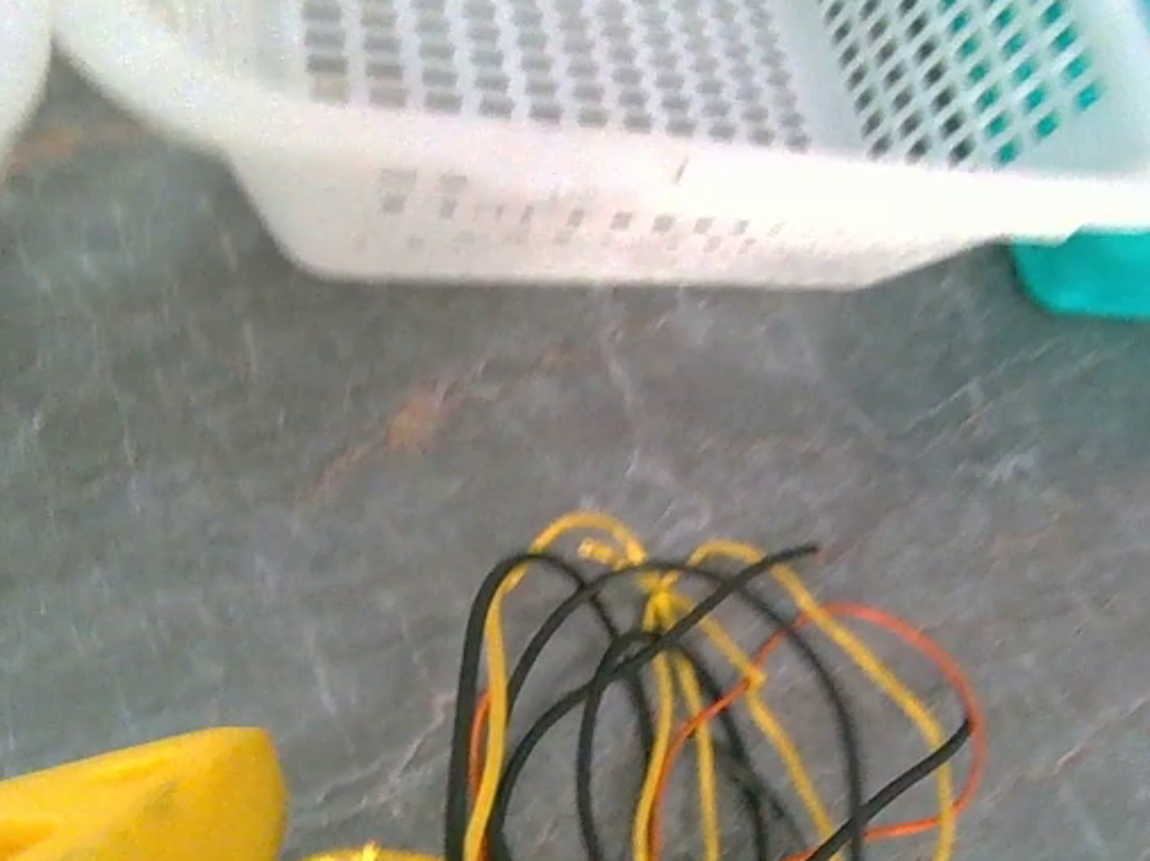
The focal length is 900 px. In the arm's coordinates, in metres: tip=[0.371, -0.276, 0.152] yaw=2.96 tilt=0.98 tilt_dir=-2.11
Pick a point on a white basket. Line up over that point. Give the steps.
White basket: at (669, 96)
Going straight down, the gripper lands at: (466, 815)
Gap right in the image ~ 0.044 m
Gap up in the image ~ 0.228 m
Image right, in the arm's axes = (cos(yaw), sin(yaw)) = (cos(2.96), sin(2.96)) = (-0.984, 0.181)
Image up, in the arm's axes = (-sin(yaw), cos(yaw)) = (-0.181, -0.984)
Move = gap right * image right + gap up * image up = 0.044 * (-0.984, 0.181) + 0.228 * (-0.181, -0.984) = (-0.085, -0.216) m
Goal = tip + move = (0.371, -0.276) + (-0.085, -0.216) = (0.286, -0.492) m
Length of the move = sqrt((-0.085)**2 + (-0.216)**2) = 0.232 m
Lined up already (within 0.02 m)? 0.232 >= 0.02, so no
